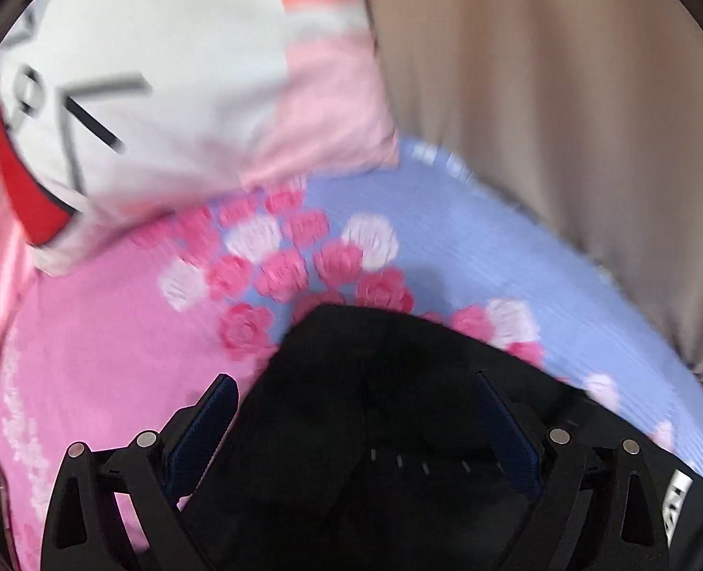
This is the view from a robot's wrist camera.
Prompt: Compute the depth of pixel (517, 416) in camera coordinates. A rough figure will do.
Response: 76 mm.

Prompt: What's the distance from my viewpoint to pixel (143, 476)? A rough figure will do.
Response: 46 mm.

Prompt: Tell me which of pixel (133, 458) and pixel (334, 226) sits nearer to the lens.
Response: Pixel (133, 458).

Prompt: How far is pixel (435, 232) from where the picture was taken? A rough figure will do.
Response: 192 mm.

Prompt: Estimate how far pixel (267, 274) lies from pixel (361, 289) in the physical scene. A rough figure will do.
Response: 58 mm.

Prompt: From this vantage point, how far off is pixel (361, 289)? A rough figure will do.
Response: 173 mm.

